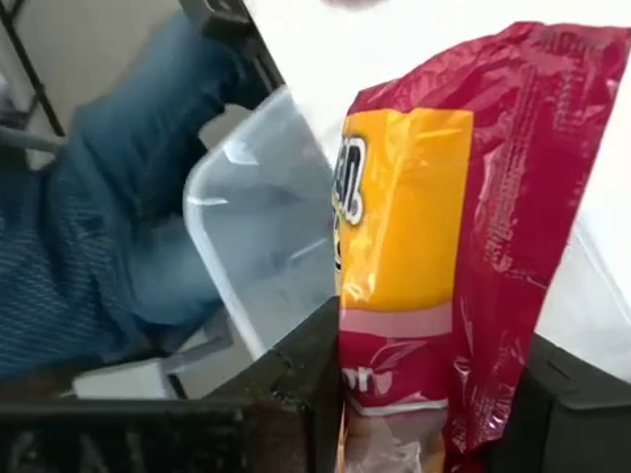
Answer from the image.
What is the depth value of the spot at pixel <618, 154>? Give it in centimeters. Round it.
25 centimeters
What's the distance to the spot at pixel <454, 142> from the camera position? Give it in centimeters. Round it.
6 centimeters
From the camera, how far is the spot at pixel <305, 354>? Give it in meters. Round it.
0.07 meters
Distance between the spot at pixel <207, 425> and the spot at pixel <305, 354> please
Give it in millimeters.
37 millimeters
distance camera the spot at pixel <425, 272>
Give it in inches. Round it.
3 inches
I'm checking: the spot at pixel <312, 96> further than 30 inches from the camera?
no
